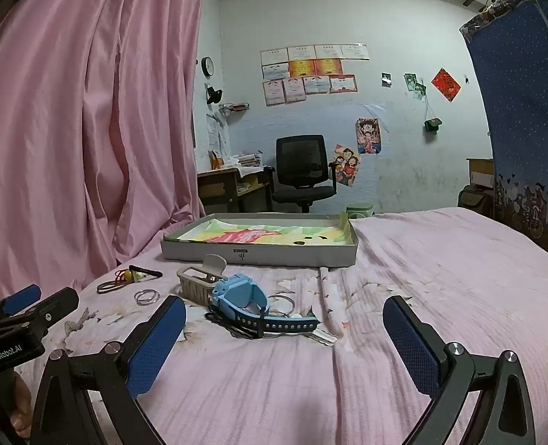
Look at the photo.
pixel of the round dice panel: no round dice panel in this image
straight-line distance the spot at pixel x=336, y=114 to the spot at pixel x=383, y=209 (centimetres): 107.3
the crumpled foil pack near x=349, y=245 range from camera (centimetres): not in view
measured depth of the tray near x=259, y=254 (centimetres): 36.0
